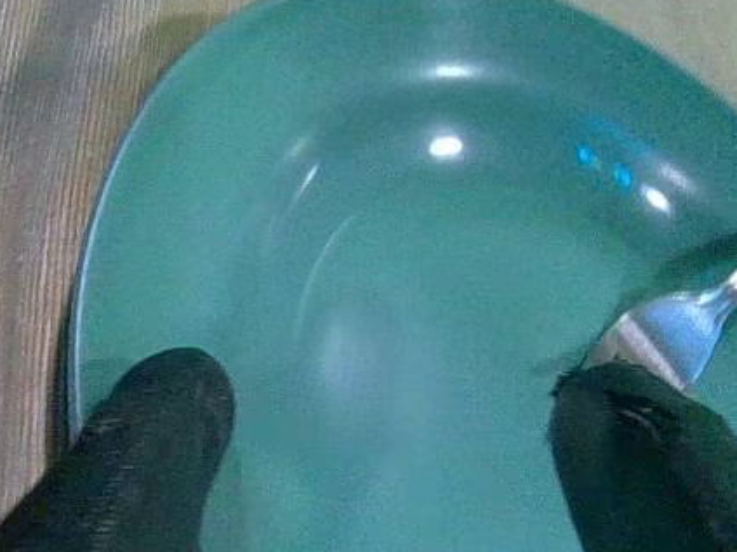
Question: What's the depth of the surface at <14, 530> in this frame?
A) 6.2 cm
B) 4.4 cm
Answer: A) 6.2 cm

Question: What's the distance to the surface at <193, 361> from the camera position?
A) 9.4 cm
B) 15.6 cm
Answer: A) 9.4 cm

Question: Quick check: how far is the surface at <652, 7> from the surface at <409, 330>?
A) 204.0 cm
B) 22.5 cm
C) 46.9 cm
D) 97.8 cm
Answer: B) 22.5 cm

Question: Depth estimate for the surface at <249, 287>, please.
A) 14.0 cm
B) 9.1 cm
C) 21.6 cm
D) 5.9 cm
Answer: A) 14.0 cm

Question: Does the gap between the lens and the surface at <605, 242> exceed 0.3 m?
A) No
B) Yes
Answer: A) No

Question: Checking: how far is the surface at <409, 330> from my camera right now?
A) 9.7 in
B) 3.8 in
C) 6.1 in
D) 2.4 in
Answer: C) 6.1 in

